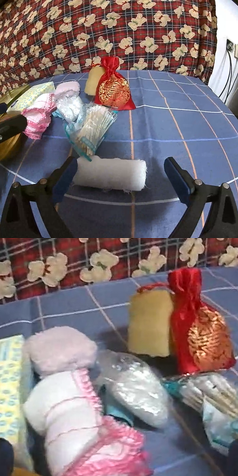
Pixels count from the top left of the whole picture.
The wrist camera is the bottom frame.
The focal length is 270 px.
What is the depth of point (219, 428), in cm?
17.1
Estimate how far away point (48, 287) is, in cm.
47.1
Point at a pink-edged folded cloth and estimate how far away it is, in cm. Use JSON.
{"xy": [93, 442], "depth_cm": 15.1}
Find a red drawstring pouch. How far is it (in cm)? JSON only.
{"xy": [197, 327], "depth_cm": 24.2}
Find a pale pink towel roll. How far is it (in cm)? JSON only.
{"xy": [57, 347], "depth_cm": 26.3}
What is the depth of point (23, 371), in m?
0.22
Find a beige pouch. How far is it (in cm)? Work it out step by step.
Pixel: (148, 323)
Endpoints: (149, 356), (151, 284)
Apparent size = √((151 - 149)² + (356 - 284)²) = 72 px
Real size ≈ 6.9 cm
Depth = focal length × real size / apparent size = 270 × 6.9 / 72 = 25.9 cm
